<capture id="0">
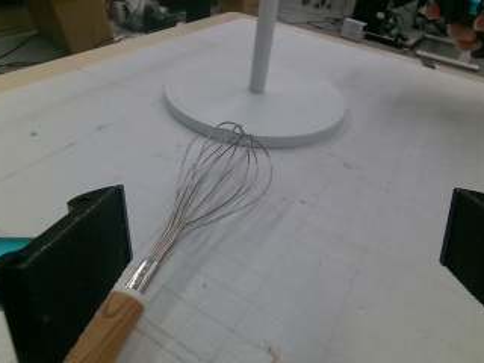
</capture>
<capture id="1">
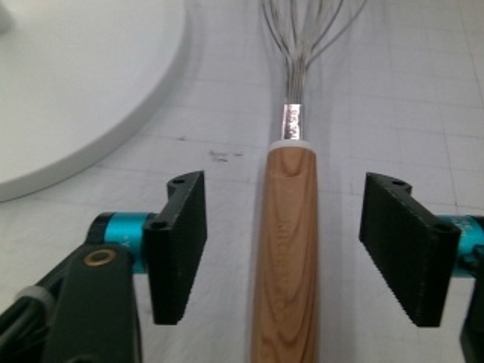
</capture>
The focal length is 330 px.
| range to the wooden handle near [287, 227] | 12.4 centimetres |
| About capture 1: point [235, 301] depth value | 13.3 centimetres |
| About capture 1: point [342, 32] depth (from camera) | 19.9 centimetres |
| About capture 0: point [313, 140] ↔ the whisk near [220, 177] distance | 11.1 centimetres |
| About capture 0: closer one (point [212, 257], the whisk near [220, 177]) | Point [212, 257] |
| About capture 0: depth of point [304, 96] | 38.9 centimetres |
